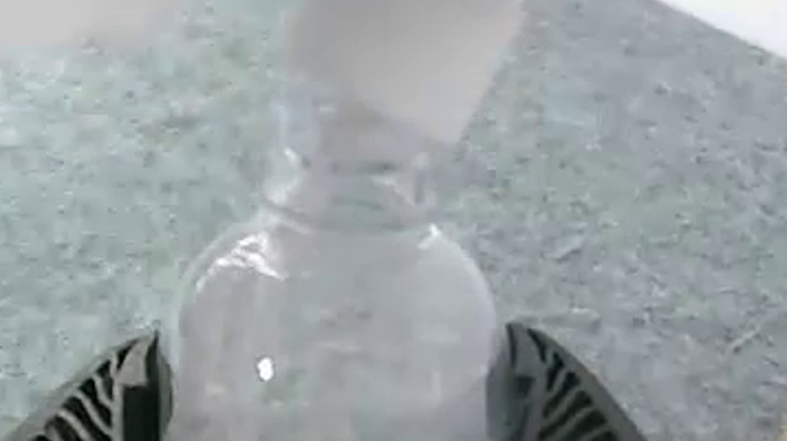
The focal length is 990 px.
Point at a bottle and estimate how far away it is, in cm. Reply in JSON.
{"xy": [333, 340], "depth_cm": 11.9}
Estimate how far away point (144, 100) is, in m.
0.364
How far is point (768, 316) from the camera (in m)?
0.306
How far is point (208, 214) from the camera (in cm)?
32.3
